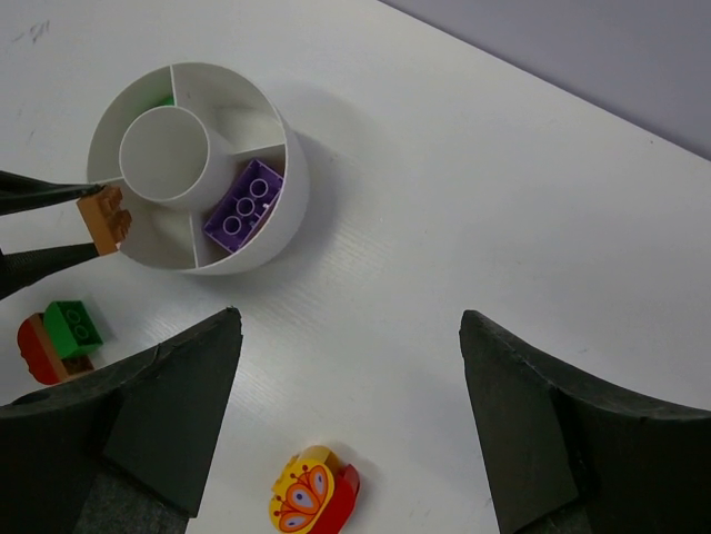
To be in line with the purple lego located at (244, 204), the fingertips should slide 81 millimetres to the left.
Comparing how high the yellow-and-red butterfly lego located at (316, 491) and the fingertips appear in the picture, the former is lower.
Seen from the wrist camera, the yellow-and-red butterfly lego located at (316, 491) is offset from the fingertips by 32 millimetres to the left.
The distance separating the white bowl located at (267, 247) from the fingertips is 186 millimetres.
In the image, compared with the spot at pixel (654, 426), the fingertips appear higher.
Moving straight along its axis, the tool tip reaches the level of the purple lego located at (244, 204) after 150 millimetres.
